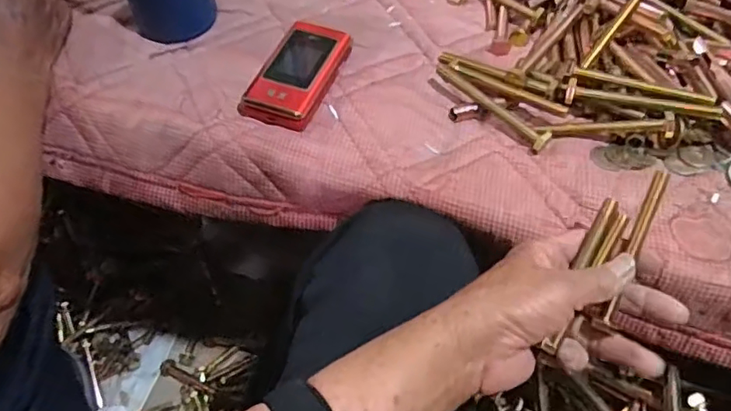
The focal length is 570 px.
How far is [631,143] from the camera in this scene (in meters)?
0.432

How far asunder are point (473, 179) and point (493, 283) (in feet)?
0.367

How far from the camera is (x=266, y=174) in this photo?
45.5cm

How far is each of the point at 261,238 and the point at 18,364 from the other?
0.484 meters

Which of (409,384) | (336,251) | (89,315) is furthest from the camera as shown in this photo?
(89,315)

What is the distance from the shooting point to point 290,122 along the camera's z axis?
449mm

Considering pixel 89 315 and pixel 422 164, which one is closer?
pixel 422 164

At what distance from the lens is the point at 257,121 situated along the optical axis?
0.460 metres

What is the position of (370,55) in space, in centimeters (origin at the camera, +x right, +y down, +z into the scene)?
(0.4, -13.2, 50.1)

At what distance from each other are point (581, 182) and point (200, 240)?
0.671 m

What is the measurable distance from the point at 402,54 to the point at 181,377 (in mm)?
575

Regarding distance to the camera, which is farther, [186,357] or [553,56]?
[186,357]

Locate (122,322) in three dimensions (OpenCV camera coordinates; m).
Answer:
(-0.366, 0.176, 0.855)

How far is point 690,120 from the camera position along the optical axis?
0.419 metres

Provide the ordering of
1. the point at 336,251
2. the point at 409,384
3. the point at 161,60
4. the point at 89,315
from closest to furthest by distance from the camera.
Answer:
the point at 409,384 → the point at 336,251 → the point at 161,60 → the point at 89,315

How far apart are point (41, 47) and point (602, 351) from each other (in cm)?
50.6

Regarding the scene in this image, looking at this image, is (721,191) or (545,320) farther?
(721,191)

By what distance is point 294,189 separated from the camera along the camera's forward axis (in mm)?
454

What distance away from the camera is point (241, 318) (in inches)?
34.74

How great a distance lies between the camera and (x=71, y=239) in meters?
0.880

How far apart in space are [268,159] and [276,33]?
0.134 metres

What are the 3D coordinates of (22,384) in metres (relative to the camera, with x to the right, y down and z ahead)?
(-0.272, 0.142, 0.449)

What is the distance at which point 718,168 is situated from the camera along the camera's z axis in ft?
1.384
